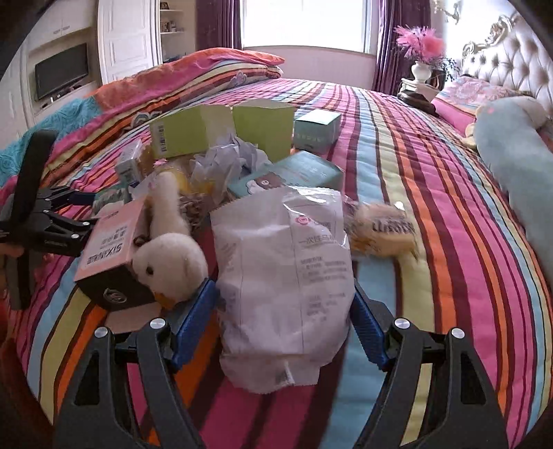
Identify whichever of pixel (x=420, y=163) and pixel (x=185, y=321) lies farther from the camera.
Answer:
pixel (x=420, y=163)
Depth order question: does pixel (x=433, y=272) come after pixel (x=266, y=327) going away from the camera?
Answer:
yes
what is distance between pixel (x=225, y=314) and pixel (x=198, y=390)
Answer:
2.4 inches
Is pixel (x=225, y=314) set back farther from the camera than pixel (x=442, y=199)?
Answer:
no
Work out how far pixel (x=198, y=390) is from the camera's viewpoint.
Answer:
3.7 inches
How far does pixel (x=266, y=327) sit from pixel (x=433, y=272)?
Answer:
6.2 inches
